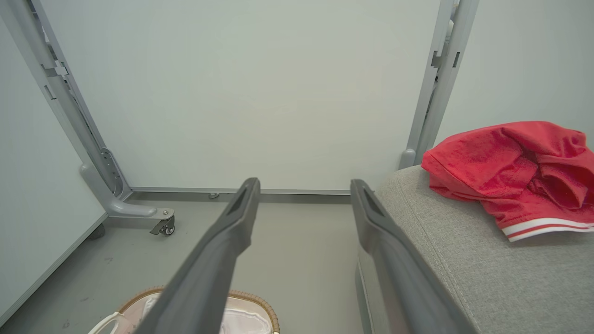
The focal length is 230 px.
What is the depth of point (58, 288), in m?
0.572
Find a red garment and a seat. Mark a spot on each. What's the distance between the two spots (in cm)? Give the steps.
Red garment: at (515, 171), depth ~ 25.2 cm
Seat: at (463, 260), depth ~ 24.5 cm
Offset in the image plane ~ 11.8 cm
Depth offset = 25.2 - 24.5 = 0.7 cm
Total distance = sqrt(offset in the image plane**2 + depth offset**2) = sqrt(11.8**2 + 0.7**2) = 11.8 cm
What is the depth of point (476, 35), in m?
0.517
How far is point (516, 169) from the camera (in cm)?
25.2
